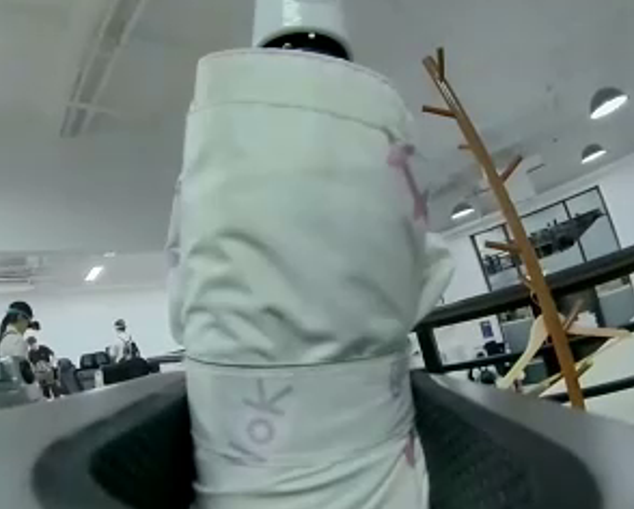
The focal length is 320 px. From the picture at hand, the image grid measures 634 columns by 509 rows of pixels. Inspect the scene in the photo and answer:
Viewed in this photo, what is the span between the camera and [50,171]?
102.43 inches

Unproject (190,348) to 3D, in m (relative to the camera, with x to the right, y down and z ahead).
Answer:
(-0.036, 0.027, 0.089)

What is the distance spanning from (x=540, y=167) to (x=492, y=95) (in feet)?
7.62

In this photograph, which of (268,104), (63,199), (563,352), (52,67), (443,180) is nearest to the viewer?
(268,104)

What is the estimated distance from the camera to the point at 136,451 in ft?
0.23

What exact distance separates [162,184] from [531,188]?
6044mm

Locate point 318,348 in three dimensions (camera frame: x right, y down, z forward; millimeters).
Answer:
(0, 24, 82)

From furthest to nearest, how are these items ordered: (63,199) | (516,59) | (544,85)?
(544,85) > (516,59) > (63,199)

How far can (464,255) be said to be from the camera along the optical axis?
22.212ft

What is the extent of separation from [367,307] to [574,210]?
7.10m

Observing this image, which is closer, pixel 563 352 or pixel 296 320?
pixel 296 320

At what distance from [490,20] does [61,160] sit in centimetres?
459.5

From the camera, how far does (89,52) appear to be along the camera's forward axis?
188.5 cm

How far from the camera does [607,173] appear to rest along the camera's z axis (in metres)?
4.70

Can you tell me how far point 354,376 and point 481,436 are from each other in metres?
0.04

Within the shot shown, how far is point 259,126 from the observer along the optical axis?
0.265ft

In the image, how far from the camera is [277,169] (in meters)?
0.08

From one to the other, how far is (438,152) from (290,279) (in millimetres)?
5493

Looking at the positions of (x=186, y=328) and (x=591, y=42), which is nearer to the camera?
(x=186, y=328)

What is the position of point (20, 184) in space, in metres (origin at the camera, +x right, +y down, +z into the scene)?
(-2.854, -0.600, 2.417)

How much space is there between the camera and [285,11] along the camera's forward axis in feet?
0.31

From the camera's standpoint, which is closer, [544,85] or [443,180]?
[544,85]

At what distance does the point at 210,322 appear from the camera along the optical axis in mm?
83
